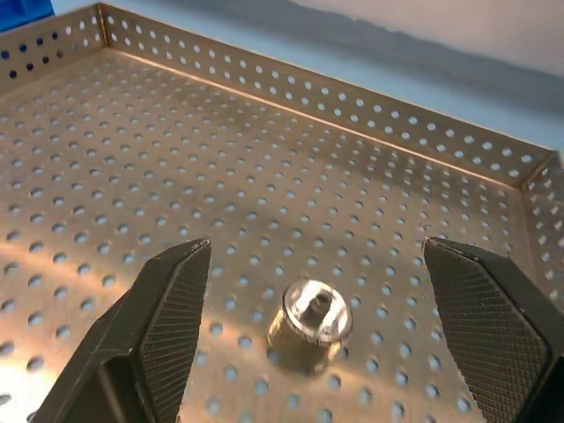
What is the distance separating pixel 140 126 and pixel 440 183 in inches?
10.25

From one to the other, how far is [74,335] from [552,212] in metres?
0.33

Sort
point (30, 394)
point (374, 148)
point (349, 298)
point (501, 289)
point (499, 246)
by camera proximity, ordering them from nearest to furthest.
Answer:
1. point (501, 289)
2. point (30, 394)
3. point (349, 298)
4. point (499, 246)
5. point (374, 148)

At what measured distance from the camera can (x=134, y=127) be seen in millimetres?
287

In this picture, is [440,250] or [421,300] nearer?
[440,250]

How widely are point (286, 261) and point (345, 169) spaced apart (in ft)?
0.37

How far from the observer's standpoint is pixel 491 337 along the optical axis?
0.234 feet

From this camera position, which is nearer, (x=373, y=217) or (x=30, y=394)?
(x=30, y=394)

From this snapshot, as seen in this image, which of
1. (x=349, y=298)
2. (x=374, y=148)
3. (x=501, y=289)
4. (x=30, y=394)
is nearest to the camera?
(x=501, y=289)

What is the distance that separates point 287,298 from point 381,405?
7.1cm

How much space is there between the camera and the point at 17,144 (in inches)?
9.98

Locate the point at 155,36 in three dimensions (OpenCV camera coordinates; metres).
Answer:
(-0.119, -0.173, 0.338)

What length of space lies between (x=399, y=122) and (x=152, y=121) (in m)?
0.22

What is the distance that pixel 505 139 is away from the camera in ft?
0.96

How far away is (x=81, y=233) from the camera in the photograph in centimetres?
20.9

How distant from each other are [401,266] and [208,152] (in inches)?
6.70

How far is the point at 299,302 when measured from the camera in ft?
0.54

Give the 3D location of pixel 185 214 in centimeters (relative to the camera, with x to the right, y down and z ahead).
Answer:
(-6.1, 0.1, 23.4)

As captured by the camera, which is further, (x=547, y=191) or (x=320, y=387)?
(x=547, y=191)

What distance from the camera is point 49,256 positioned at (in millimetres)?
195

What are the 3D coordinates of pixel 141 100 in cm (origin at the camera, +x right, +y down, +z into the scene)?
(-12.4, -10.2, 31.5)

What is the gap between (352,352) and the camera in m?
0.19

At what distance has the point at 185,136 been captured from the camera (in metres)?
0.29
